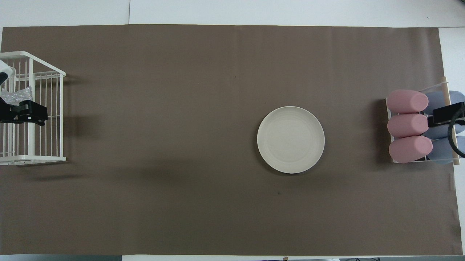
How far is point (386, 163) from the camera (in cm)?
84.4
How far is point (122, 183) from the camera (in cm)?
83.7
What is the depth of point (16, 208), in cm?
82.3
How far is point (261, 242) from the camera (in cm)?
81.5
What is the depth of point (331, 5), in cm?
91.5
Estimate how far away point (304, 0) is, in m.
0.916
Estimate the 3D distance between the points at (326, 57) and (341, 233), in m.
0.606
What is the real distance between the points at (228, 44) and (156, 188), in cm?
56.2
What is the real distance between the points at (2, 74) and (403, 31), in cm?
113.1
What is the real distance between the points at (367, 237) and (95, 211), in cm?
89.6
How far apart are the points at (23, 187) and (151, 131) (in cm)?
46.8
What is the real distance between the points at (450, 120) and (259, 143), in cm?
49.9
